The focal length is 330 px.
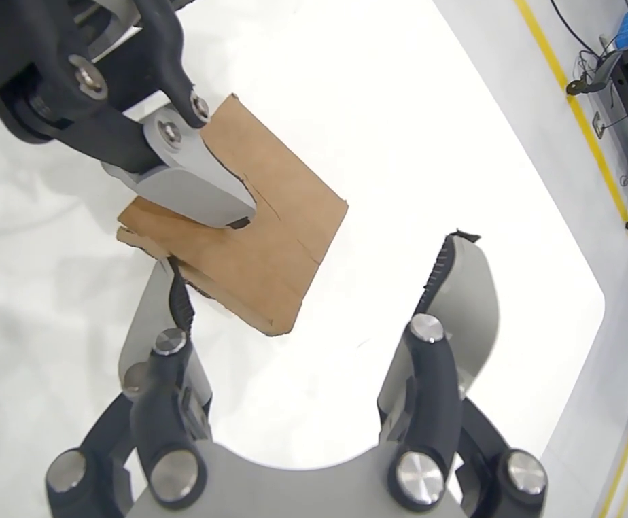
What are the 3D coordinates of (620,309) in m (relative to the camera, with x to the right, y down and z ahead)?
(1.844, 0.310, 1.897)

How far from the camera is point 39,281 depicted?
0.595ft

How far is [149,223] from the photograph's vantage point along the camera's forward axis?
0.404ft

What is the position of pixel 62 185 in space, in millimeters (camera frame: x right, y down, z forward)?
(-149, -43, 184)

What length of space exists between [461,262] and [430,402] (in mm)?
43

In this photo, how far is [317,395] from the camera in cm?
26.8

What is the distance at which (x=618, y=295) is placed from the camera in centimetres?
187.7

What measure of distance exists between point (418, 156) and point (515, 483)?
10.98 inches

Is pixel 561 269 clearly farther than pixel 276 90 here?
Yes

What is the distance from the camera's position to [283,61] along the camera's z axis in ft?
0.785

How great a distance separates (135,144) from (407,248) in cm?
25.9

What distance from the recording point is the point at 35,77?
58 millimetres

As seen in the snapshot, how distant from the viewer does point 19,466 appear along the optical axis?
0.180 metres

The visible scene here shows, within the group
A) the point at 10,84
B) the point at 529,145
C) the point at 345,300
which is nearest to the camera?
the point at 10,84

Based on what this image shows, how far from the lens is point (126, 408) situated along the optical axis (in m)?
0.086

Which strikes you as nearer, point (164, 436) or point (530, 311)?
point (164, 436)

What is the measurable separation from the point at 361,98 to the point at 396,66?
53mm

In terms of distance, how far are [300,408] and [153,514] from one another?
8.83 inches

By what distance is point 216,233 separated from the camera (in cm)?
13.3

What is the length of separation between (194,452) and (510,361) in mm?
421

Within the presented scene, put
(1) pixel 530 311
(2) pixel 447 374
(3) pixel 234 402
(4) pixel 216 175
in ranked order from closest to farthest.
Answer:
(2) pixel 447 374
(4) pixel 216 175
(3) pixel 234 402
(1) pixel 530 311

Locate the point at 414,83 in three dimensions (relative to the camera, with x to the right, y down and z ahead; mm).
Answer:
(90, -161, 295)
